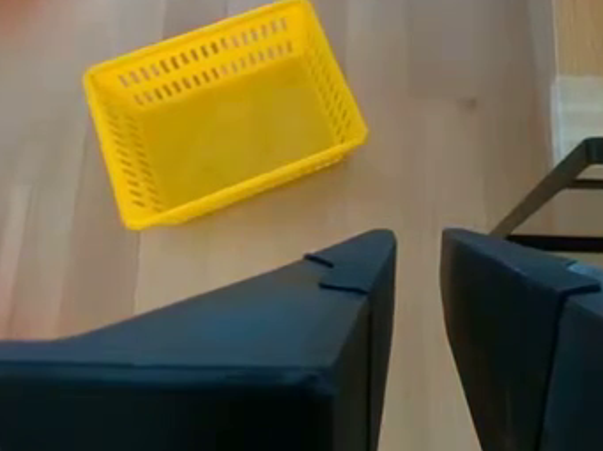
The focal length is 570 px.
> Does a 3 inches opening suffice to grasp the yellow basket @ x=225, y=110 across its width? (yes/no)
no
> What's the distance from my viewpoint to the yellow basket @ x=225, y=110?
16.3 inches
